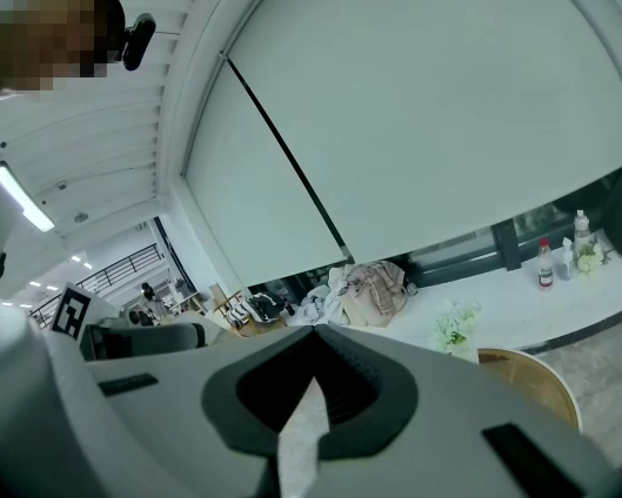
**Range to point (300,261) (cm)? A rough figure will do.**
About 142 centimeters

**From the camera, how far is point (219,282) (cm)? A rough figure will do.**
About 242 centimeters

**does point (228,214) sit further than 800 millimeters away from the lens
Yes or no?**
Yes

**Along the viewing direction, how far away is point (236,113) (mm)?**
About 1110 millimeters

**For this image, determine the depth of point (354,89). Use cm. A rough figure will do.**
About 64 centimeters

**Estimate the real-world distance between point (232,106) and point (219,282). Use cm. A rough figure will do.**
About 222 centimeters

